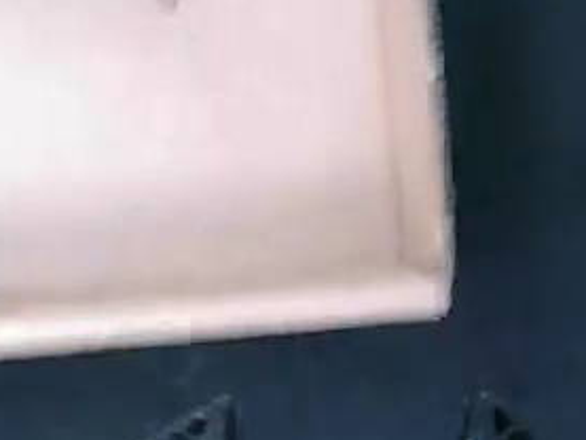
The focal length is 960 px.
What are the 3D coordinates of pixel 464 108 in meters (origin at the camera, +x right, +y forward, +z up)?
(0.041, 0.234, 0.027)

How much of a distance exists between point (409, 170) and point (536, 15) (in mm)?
49

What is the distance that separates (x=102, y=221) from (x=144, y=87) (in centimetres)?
3.5

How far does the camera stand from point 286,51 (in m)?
0.24

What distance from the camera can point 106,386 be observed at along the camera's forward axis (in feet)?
0.78

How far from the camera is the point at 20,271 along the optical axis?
241 millimetres

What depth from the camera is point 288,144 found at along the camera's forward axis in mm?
242

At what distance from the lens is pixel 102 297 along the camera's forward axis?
0.788ft

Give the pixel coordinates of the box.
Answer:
(422, 263)

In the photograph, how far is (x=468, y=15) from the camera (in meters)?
0.23

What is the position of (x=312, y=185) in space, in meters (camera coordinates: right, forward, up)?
(0.005, 0.241, 0.009)

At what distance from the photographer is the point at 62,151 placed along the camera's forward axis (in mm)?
244

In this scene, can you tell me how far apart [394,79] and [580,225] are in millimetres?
57

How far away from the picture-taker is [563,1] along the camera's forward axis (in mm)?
233
